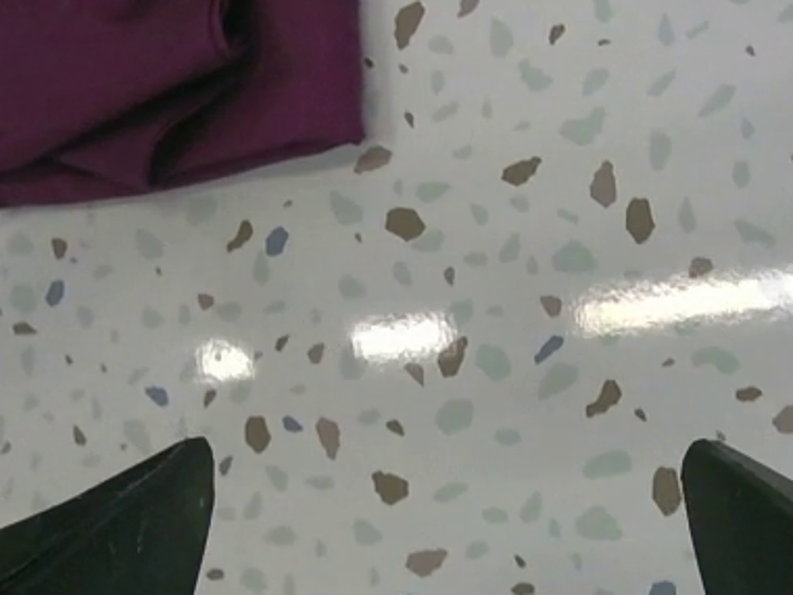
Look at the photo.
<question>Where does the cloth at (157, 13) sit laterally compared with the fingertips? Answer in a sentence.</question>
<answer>The sideways correction needed to align the end effector with the cloth is 0.152m to the left.</answer>
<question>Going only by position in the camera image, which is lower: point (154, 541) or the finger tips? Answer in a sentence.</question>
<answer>In the camera image, point (154, 541) appears lower than the finger tips.</answer>
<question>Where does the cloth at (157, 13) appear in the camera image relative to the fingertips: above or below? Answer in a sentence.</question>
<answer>The cloth at (157, 13) appears above the fingertips in the camera image.</answer>
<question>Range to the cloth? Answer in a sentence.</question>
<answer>In this image, the depth of the cloth is roughly 0.419m.</answer>
